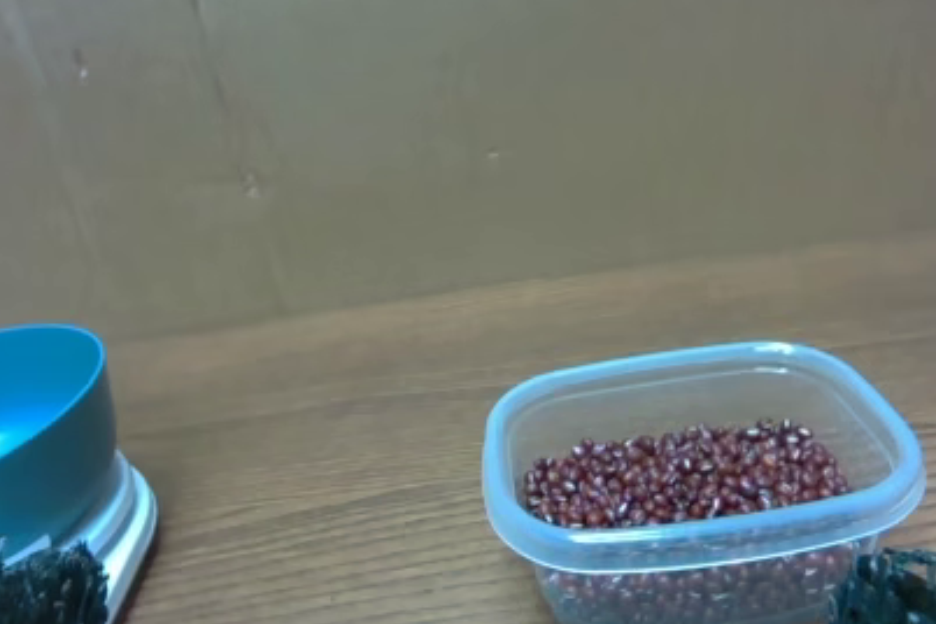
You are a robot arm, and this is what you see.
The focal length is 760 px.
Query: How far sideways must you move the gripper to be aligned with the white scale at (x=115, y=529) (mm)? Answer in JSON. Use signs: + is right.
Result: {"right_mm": -177}
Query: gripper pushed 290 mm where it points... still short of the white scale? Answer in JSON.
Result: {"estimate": false}
